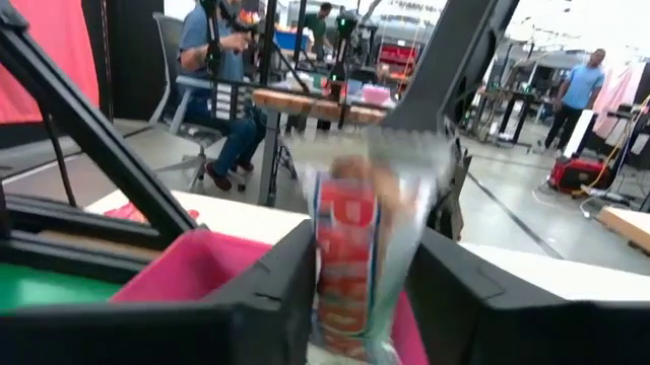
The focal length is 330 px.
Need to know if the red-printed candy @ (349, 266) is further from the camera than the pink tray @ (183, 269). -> no
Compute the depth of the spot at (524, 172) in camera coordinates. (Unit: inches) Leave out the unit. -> 159
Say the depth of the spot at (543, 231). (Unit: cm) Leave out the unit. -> 252
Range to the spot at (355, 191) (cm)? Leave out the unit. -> 8
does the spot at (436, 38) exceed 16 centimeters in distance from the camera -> yes
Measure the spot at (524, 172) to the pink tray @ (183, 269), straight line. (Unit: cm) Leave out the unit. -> 460
